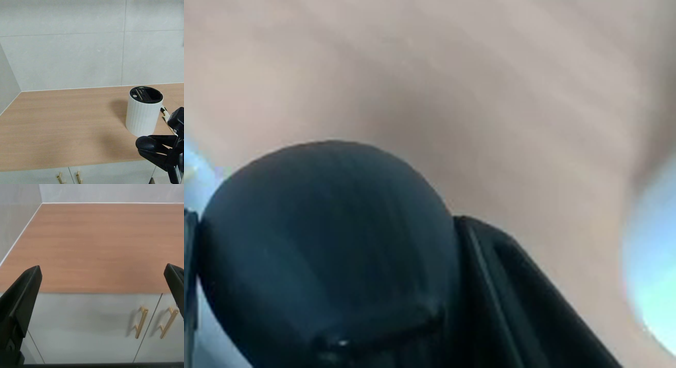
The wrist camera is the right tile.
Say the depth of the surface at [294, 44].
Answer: 44.5cm
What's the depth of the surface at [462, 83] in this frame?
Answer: 45.4cm
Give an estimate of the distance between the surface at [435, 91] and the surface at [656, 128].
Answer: 13.9cm
